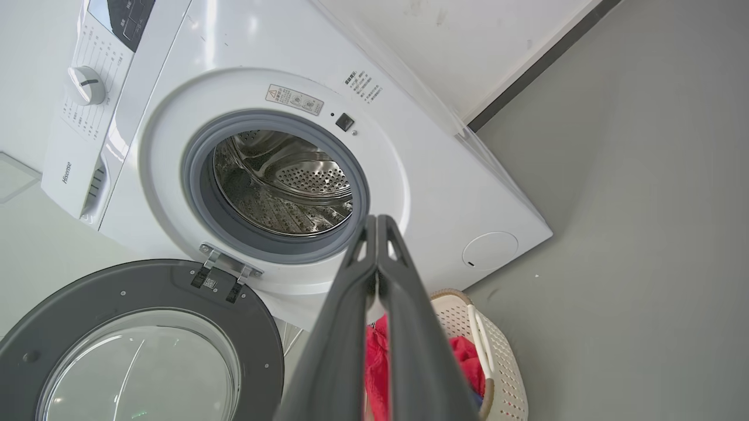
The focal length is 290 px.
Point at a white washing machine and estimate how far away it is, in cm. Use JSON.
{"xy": [217, 118], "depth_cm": 45.4}
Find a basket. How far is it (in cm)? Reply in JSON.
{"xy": [495, 352], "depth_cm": 45.3}
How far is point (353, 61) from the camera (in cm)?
38.4
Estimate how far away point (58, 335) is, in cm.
44.0
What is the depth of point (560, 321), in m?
0.509
